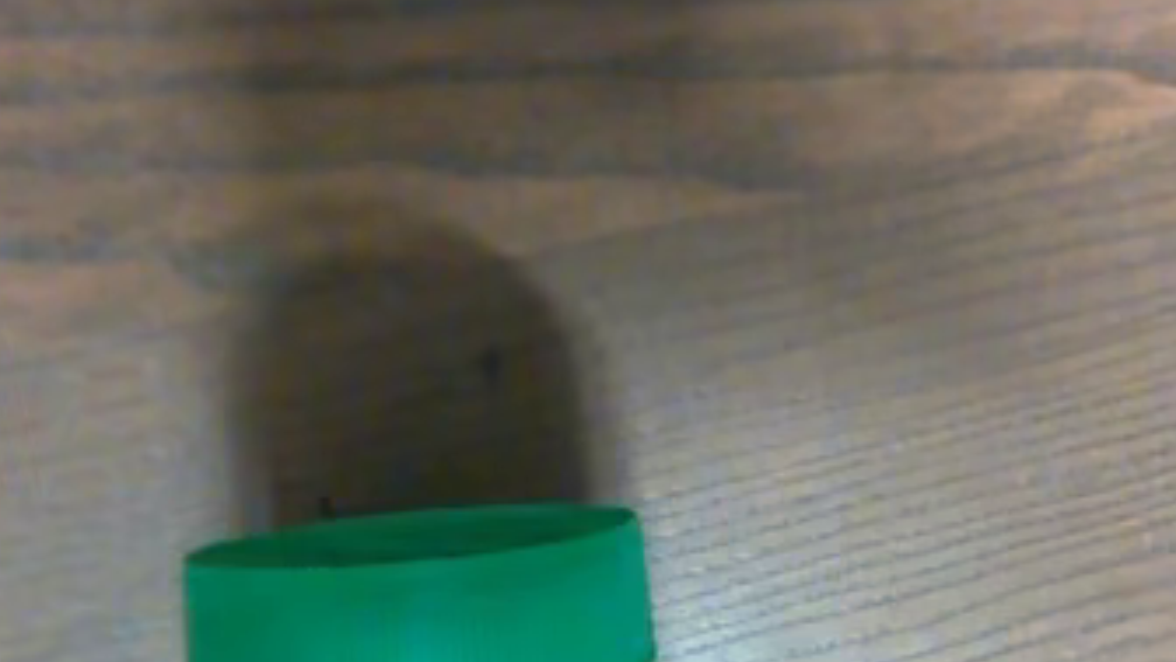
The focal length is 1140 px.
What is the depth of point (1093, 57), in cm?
21.4
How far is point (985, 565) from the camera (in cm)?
21.7
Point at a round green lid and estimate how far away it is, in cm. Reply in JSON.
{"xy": [411, 628], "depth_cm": 13.6}
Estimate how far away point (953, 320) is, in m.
0.213
